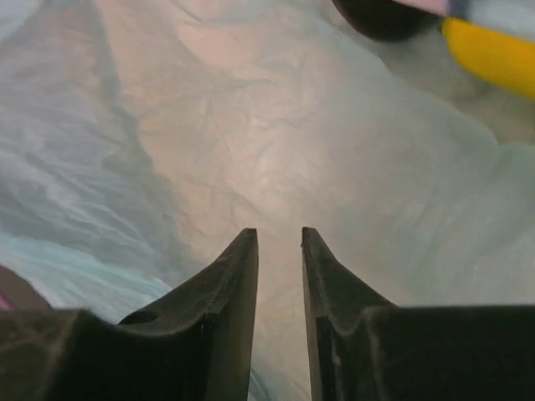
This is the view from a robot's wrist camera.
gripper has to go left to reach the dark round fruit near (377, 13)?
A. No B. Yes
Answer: A. No
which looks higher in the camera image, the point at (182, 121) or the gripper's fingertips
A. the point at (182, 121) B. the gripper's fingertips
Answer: A. the point at (182, 121)
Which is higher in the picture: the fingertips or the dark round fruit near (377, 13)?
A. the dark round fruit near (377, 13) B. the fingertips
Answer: A. the dark round fruit near (377, 13)
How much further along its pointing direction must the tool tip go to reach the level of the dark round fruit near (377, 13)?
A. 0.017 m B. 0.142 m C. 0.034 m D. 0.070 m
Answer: B. 0.142 m
